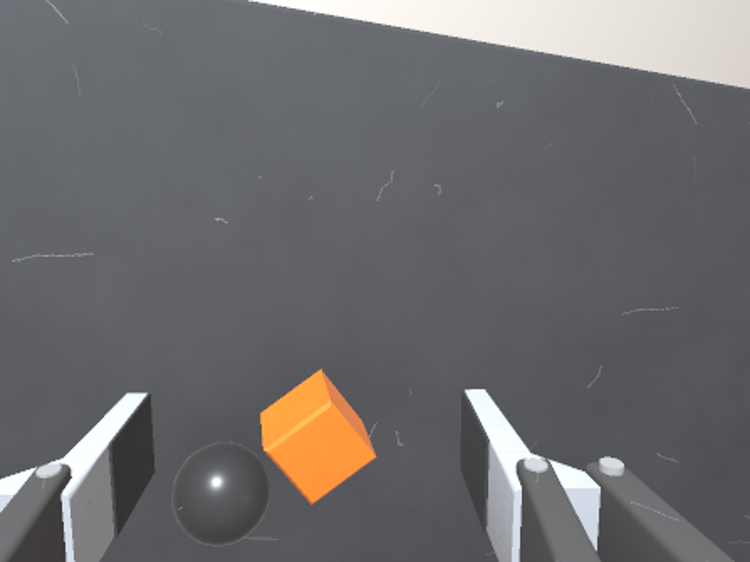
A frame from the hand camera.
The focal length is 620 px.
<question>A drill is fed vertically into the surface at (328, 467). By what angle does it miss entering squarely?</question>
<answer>around 0°</answer>
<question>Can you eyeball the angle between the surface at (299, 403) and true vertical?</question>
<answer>around 0°</answer>
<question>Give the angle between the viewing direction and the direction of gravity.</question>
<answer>around 20°</answer>
